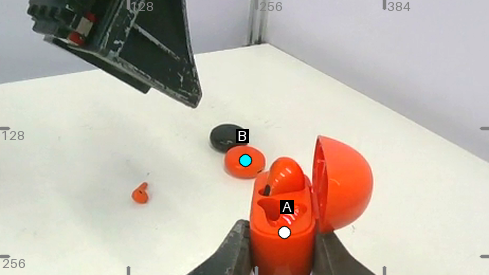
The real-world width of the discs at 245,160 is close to 5 cm.
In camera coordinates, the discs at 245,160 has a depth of 48 cm.
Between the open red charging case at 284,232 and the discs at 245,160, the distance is 37 cm.
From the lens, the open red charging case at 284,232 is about 12 cm away.
